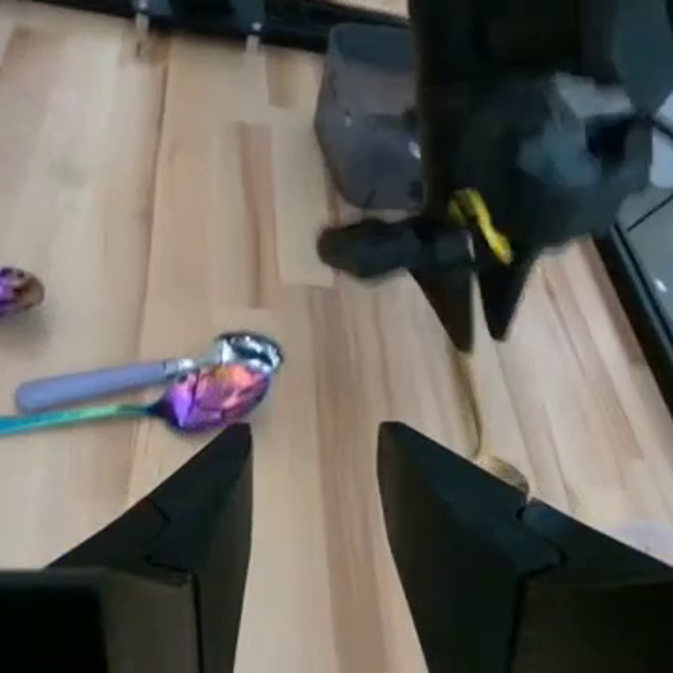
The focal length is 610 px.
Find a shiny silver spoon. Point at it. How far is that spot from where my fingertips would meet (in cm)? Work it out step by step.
Where the fingertips would meet: at (325, 444), depth ≈ 10.9 cm
Shiny silver spoon: at (247, 348), depth ≈ 39.0 cm
Forward = object depth - fingertip depth = 39.0 - 10.9 = 28.1 cm
Right of the fingertips ≈ -2.2 cm
Down from the fingertips ≈ -1.3 cm
Total distance = sqrt(forward^2 + right^2 + down^2) = sqrt(28.1^2 + (-2.2)^2 + (-1.3)^2) = 28.2 cm
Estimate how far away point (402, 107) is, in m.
0.57
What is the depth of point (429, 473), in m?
0.09
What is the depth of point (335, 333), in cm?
42.1
